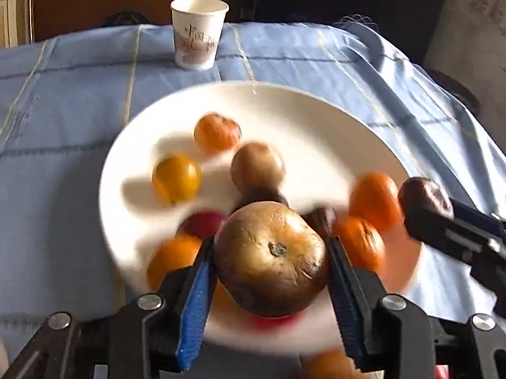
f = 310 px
1. If the photo is trimmed a little at a time from the top, which of the paper cup or the brown fruit at (268, 255) gets cut off first?
the paper cup
2. Treating the image as a 2D array with row 0 at the bottom, is the paper cup in a lower-numbered row than the brown fruit at (268, 255)?
no
